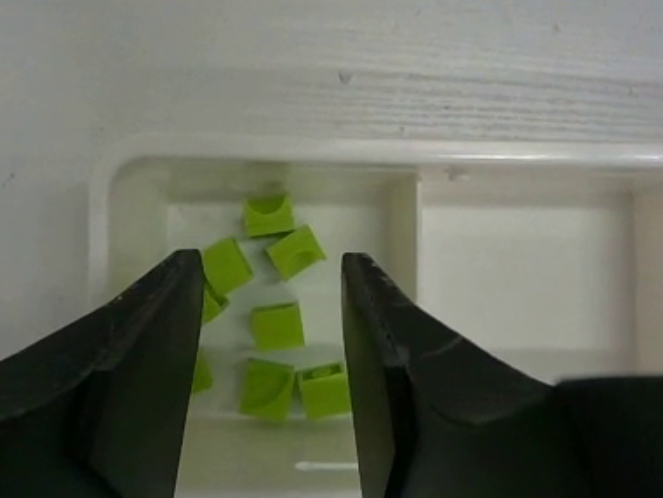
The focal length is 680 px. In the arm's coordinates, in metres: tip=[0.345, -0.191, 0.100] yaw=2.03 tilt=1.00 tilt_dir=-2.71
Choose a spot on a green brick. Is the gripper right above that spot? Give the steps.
Green brick: pixel (324, 383)
Where the gripper would land: (280, 266)
Offset right in the picture ≈ 0.014 m
Offset up in the picture ≈ -0.038 m
Picture right, in the arm's axes = (cos(yaw), sin(yaw)) = (cos(2.03), sin(2.03)) = (-0.443, 0.896)
Picture up, in the arm's axes = (-sin(yaw), cos(yaw)) = (-0.896, -0.443)
Move = offset right · picture right + offset up · picture up = 0.014 · (-0.443, 0.896) + (-0.038) · (-0.896, -0.443) = (0.028, 0.029) m
New position = tip + move = (0.345, -0.191) + (0.028, 0.029) = (0.373, -0.162) m
Distance to move = √(0.028² + 0.029²) = 0.040 m
Lined up (within 0.02 m)? 0.040 ≥ 0.02, so no
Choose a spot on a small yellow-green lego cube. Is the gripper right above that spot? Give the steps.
Small yellow-green lego cube: pixel (277, 323)
Where the gripper would land: (280, 266)
Offset right in the picture ≈ -0.001 m
Offset up in the picture ≈ -0.018 m
Picture right, in the arm's axes = (cos(yaw), sin(yaw)) = (cos(2.03), sin(2.03)) = (-0.443, 0.896)
Picture up, in the arm's axes = (-sin(yaw), cos(yaw)) = (-0.896, -0.443)
Move = offset right · picture right + offset up · picture up = -0.001 · (-0.443, 0.896) + (-0.018) · (-0.896, -0.443) = (0.017, 0.007) m
New position = tip + move = (0.345, -0.191) + (0.017, 0.007) = (0.362, -0.184) m
Distance to move = √(0.017² + 0.007²) = 0.018 m
Lined up (within 0.02 m)? 0.018 < 0.02, so yes
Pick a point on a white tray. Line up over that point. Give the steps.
White tray: pixel (578, 260)
Where the gripper would land: (280, 266)
Offset right in the picture ≈ 0.106 m
Offset up in the picture ≈ 0.001 m
Picture right, in the arm's axes = (cos(yaw), sin(yaw)) = (cos(2.03), sin(2.03)) = (-0.443, 0.896)
Picture up, in the arm's axes = (-sin(yaw), cos(yaw)) = (-0.896, -0.443)
Move = offset right · picture right + offset up · picture up = 0.106 · (-0.443, 0.896) + 0.001 · (-0.896, -0.443) = (-0.048, 0.095) m
New position = tip + move = (0.345, -0.191) + (-0.048, 0.095) = (0.297, -0.096) m
Distance to move = √((-0.048)² + 0.095²) = 0.106 m
Lined up before moving (within 0.02 m)? 0.106 ≥ 0.02, so no
